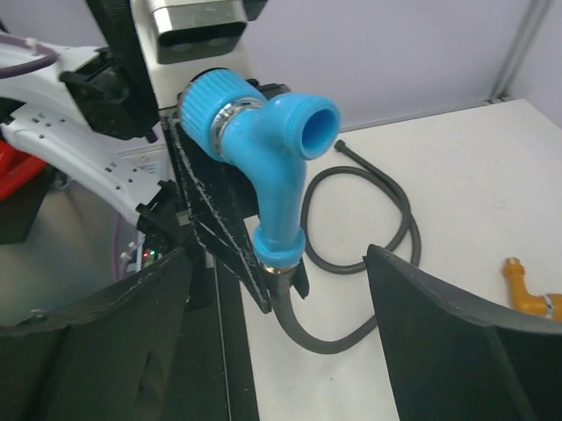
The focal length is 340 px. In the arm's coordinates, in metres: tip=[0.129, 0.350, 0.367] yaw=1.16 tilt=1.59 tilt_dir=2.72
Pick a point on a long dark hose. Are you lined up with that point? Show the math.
Long dark hose: pixel (282, 303)
Where the gripper would land if lowered straight down: (301, 414)
Offset right in the picture ≈ -0.003 m
Offset up in the picture ≈ 0.012 m
Picture right, in the arm's axes = (cos(yaw), sin(yaw)) = (cos(1.16), sin(1.16)) = (0.399, 0.917)
Picture up, in the arm's axes = (-sin(yaw), cos(yaw)) = (-0.917, 0.399)
Move = offset right * picture right + offset up * picture up = -0.003 * (0.399, 0.917) + 0.012 * (-0.917, 0.399) = (-0.012, 0.002) m
New position = tip + move = (0.129, 0.350) + (-0.012, 0.002) = (0.117, 0.352) m
Length of the move = sqrt((-0.012)^2 + 0.002^2) = 0.012 m
Lined up (within 0.02 m)? 0.012 < 0.02, so yes
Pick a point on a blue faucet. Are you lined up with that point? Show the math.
Blue faucet: pixel (266, 138)
Where the gripper would land if lowered straight down: (301, 414)
Offset right in the picture ≈ 0.000 m
Offset up in the picture ≈ 0.015 m
Picture right, in the arm's axes = (cos(yaw), sin(yaw)) = (cos(1.16), sin(1.16)) = (0.399, 0.917)
Picture up, in the arm's axes = (-sin(yaw), cos(yaw)) = (-0.917, 0.399)
Move = offset right * picture right + offset up * picture up = 0.000 * (0.399, 0.917) + 0.015 * (-0.917, 0.399) = (-0.014, 0.006) m
New position = tip + move = (0.129, 0.350) + (-0.014, 0.006) = (0.115, 0.356) m
Length of the move = sqrt((-0.014)^2 + 0.006^2) = 0.015 m
Lined up (within 0.02 m)? 0.015 < 0.02, so yes
